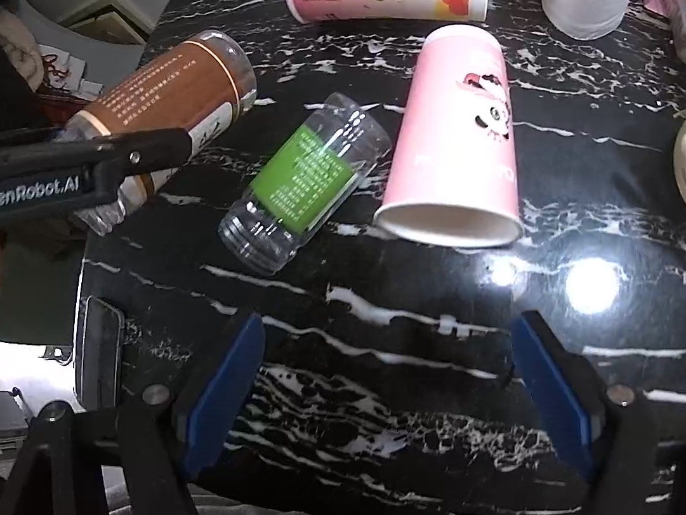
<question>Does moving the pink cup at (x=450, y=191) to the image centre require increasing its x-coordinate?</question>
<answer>no</answer>
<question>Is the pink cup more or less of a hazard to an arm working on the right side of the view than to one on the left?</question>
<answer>more</answer>
